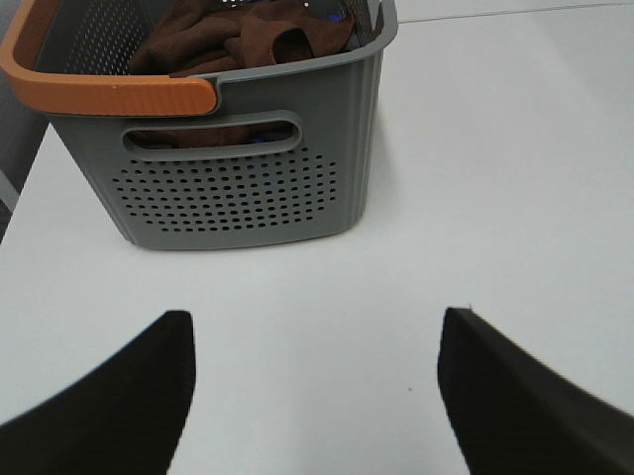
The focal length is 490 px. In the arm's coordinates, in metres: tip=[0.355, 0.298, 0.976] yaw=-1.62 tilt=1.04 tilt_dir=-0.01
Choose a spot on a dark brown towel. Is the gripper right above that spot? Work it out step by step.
Dark brown towel: at (243, 41)
Spot straight below the gripper: below the picture
Error right in the picture: about -0.064 m
Error up in the picture: about 0.314 m
Picture right, in the arm's axes = (cos(yaw), sin(yaw)) = (cos(-1.62), sin(-1.62)) = (-0.049, -0.999)
Picture up, in the arm's axes = (-sin(yaw), cos(yaw)) = (0.999, -0.049)
Move = error right * picture right + error up * picture up = -0.064 * (-0.049, -0.999) + 0.314 * (0.999, -0.049) = (0.317, 0.049) m
New position = tip + move = (0.355, 0.298) + (0.317, 0.049) = (0.672, 0.347) m
Length of the move = sqrt(0.317^2 + 0.049^2) = 0.321 m
Lined up (within 0.02 m)? 0.321 >= 0.02, so no
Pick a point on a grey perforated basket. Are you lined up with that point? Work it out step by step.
Grey perforated basket: at (249, 189)
Spot straight below the gripper: below the picture
Error right in the picture: about -0.057 m
Error up in the picture: about 0.202 m
Picture right, in the arm's axes = (cos(yaw), sin(yaw)) = (cos(-1.62), sin(-1.62)) = (-0.049, -0.999)
Picture up, in the arm's axes = (-sin(yaw), cos(yaw)) = (0.999, -0.049)
Move = error right * picture right + error up * picture up = -0.057 * (-0.049, -0.999) + 0.202 * (0.999, -0.049) = (0.205, 0.047) m
New position = tip + move = (0.355, 0.298) + (0.205, 0.047) = (0.560, 0.345) m
Length of the move = sqrt(0.205^2 + 0.047^2) = 0.210 m
Lined up (within 0.02 m)? 0.210 >= 0.02, so no
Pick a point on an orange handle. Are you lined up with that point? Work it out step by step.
Orange handle: at (110, 94)
Spot straight below the gripper: below the picture
Error right in the picture: about -0.127 m
Error up in the picture: about 0.193 m
Picture right, in the arm's axes = (cos(yaw), sin(yaw)) = (cos(-1.62), sin(-1.62)) = (-0.049, -0.999)
Picture up, in the arm's axes = (-sin(yaw), cos(yaw)) = (0.999, -0.049)
Move = error right * picture right + error up * picture up = -0.127 * (-0.049, -0.999) + 0.193 * (0.999, -0.049) = (0.199, 0.117) m
New position = tip + move = (0.355, 0.298) + (0.199, 0.117) = (0.554, 0.415) m
Length of the move = sqrt(0.199^2 + 0.117^2) = 0.231 m
Lined up (within 0.02 m)? 0.231 >= 0.02, so no
